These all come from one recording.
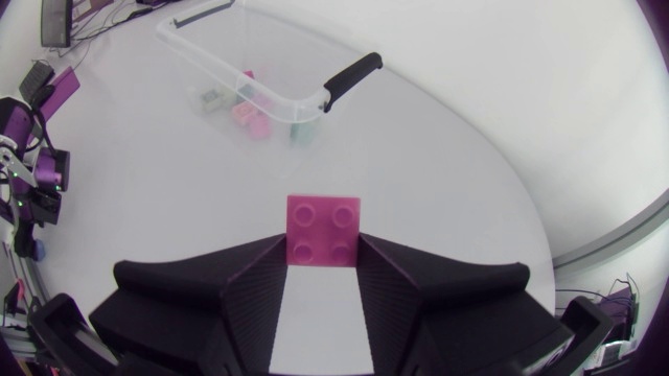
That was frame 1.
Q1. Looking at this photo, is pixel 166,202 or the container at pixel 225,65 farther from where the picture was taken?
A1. pixel 166,202

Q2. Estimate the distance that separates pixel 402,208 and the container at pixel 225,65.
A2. 31.8 centimeters

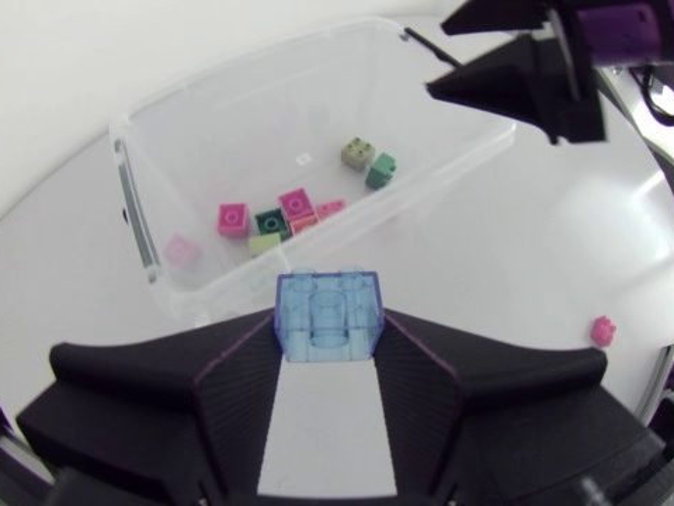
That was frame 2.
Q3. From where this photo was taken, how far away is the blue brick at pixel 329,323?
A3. 9.6 centimeters

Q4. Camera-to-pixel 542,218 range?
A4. 38.3 centimeters

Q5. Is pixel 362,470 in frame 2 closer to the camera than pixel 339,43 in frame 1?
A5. yes

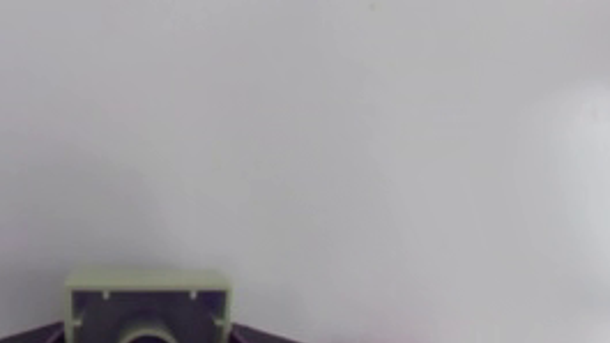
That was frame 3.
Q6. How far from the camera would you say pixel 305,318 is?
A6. 12.9 centimeters

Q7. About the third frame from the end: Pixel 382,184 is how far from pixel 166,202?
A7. 33.5 centimeters

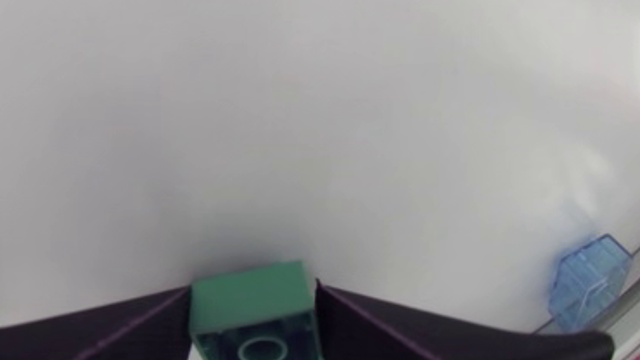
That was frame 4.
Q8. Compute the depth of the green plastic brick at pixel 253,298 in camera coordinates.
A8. 9.4 centimeters

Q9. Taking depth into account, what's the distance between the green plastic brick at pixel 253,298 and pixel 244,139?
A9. 4.0 centimeters

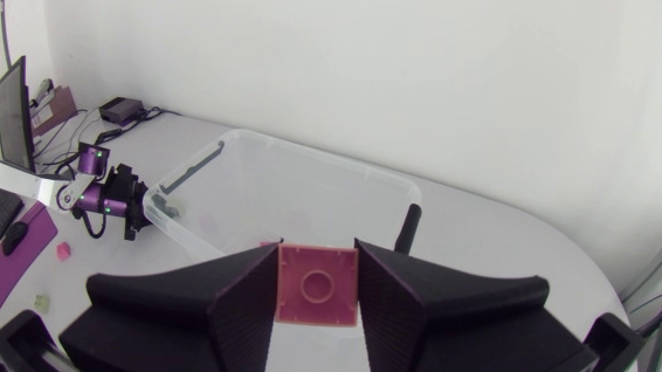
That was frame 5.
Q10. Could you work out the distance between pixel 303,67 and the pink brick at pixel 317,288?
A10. 55.0 centimeters

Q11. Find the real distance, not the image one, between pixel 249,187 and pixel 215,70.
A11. 43.4 centimeters

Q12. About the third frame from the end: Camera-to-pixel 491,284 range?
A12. 15.2 centimeters

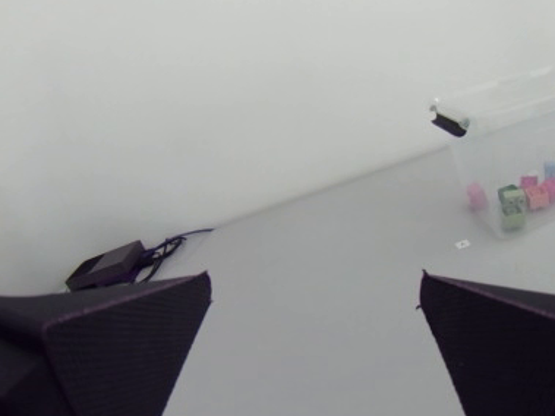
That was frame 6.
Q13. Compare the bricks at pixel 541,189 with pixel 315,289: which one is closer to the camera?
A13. the bricks at pixel 541,189

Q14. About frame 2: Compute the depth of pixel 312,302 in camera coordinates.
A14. 9.9 centimeters

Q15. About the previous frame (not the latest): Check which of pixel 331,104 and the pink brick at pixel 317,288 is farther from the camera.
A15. pixel 331,104

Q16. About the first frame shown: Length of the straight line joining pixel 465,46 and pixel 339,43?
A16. 32.9 centimeters

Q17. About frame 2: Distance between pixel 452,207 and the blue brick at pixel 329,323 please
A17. 32.9 centimeters

